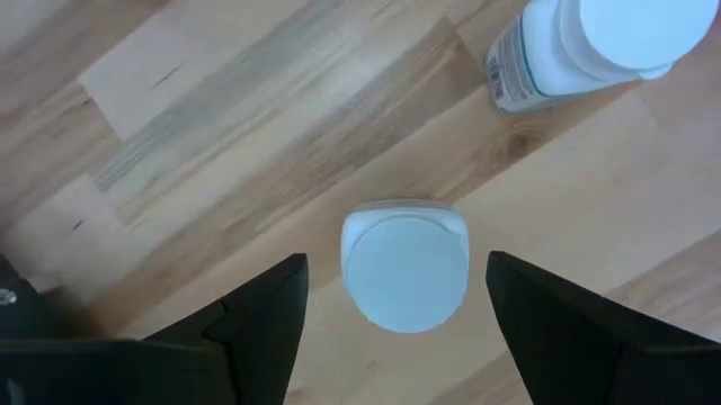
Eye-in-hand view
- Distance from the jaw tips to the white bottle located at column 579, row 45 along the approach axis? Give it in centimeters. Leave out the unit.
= 2.7
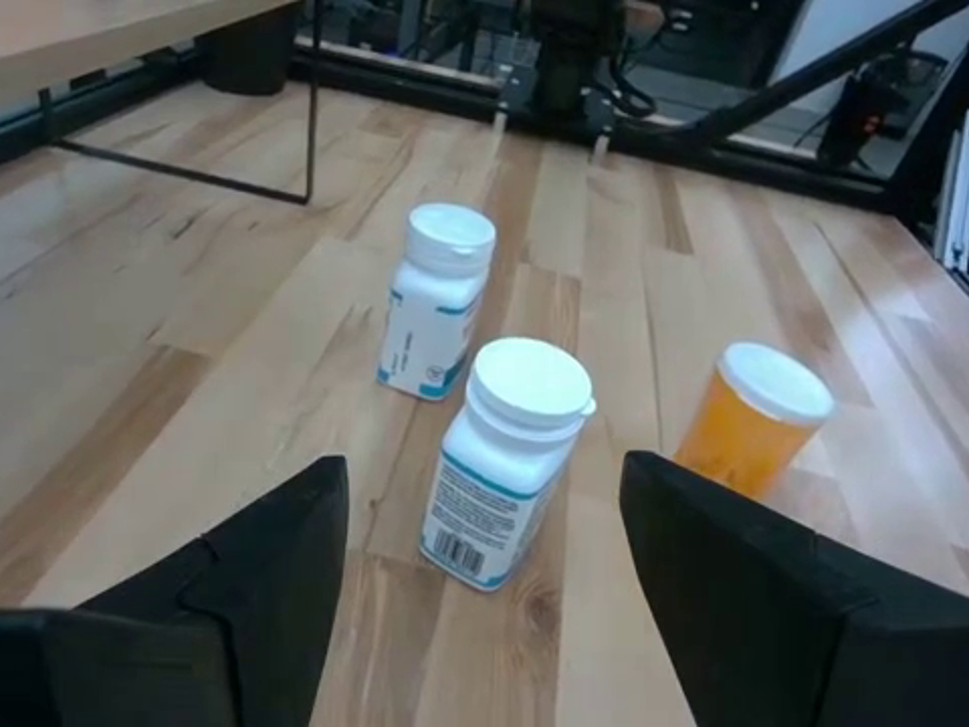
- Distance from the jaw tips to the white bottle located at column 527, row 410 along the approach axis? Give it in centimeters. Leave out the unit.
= 8.5
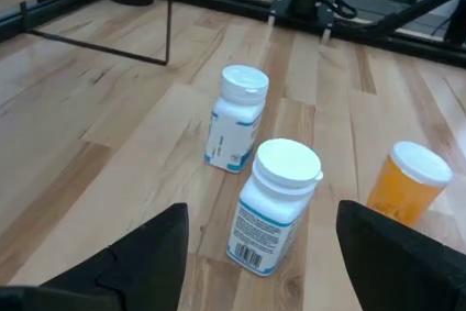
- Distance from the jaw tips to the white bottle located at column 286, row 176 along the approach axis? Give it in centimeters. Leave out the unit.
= 8.6
